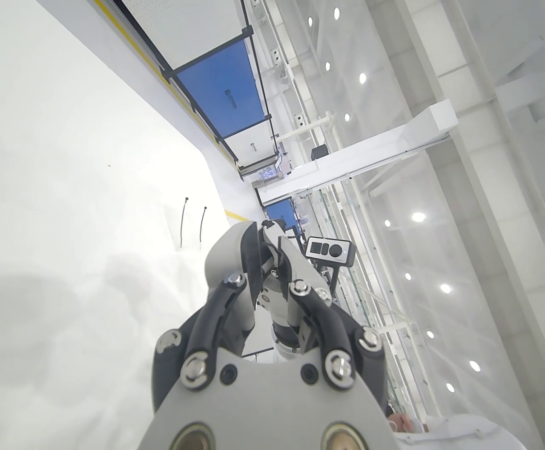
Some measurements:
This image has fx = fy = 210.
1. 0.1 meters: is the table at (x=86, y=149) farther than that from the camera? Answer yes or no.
Yes
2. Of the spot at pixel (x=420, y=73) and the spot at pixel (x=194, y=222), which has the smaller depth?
spot at pixel (x=194, y=222)
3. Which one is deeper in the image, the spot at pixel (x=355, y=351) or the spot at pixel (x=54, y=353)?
spot at pixel (x=54, y=353)
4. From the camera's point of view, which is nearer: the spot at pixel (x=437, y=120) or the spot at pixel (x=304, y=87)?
spot at pixel (x=437, y=120)
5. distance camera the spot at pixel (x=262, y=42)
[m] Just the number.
3.78
